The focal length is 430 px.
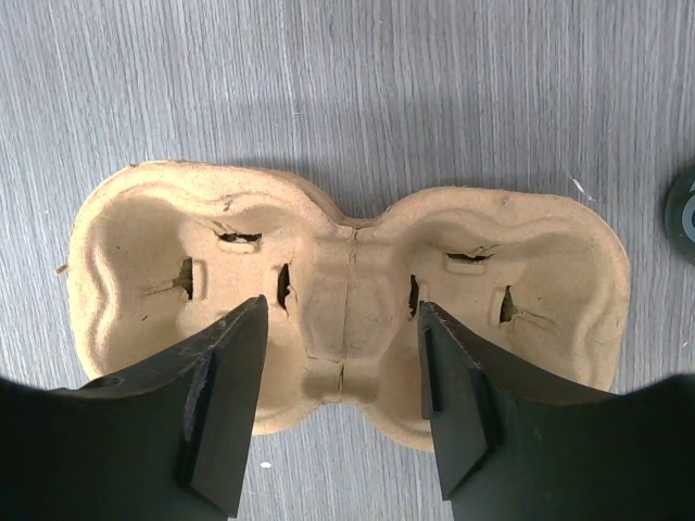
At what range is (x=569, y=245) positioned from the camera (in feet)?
0.550

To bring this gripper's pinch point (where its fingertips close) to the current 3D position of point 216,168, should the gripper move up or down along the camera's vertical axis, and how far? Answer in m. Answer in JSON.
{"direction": "up", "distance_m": 0.050}

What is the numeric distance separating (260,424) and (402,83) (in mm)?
176

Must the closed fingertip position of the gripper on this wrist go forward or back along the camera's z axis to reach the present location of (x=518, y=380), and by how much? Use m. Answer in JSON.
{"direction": "back", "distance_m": 0.071}

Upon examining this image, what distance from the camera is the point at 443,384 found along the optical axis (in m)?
0.108

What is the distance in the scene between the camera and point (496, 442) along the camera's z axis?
0.071 m

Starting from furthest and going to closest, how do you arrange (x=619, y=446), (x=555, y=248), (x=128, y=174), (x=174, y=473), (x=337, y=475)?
1. (x=337, y=475)
2. (x=555, y=248)
3. (x=128, y=174)
4. (x=174, y=473)
5. (x=619, y=446)

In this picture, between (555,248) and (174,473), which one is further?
(555,248)

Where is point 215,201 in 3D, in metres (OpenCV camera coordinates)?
(-0.048, -0.021, 0.154)

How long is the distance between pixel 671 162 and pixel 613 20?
0.261 feet

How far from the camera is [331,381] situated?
167 mm

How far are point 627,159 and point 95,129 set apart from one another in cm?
28.3

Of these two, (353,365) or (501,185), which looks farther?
(501,185)

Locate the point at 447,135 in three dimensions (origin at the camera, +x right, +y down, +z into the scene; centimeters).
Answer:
(5.2, -6.5, 22.2)

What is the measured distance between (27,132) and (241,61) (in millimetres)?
123

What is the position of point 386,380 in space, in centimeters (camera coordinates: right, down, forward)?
(1.5, 4.9, 17.3)

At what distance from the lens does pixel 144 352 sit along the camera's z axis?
183 millimetres

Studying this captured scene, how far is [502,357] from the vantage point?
93 millimetres

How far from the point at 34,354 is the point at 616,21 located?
0.367 metres

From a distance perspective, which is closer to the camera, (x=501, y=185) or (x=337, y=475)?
(x=501, y=185)

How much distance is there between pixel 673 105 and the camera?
218 millimetres

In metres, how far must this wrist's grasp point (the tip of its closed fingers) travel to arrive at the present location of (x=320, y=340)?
0.019

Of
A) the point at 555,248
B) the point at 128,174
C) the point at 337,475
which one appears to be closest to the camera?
the point at 128,174

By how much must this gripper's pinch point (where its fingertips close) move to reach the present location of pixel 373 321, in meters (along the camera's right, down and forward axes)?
(0.012, 0.005, 0.010)

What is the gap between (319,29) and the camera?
215 mm

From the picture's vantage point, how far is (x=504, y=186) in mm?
226

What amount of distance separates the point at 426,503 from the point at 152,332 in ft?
0.631
